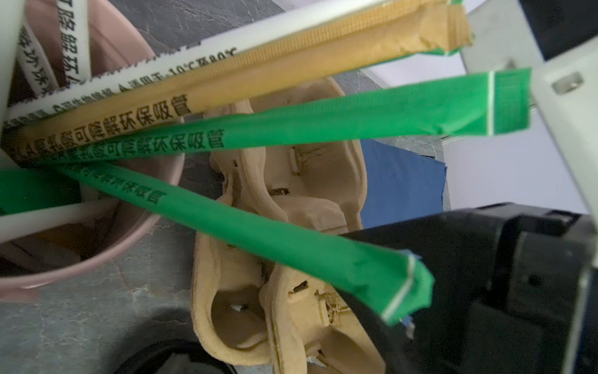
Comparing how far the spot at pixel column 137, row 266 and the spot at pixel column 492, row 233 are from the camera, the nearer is the spot at pixel column 492, row 233.
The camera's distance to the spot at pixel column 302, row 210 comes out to 7 in.
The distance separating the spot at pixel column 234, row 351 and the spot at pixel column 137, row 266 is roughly 3 in.
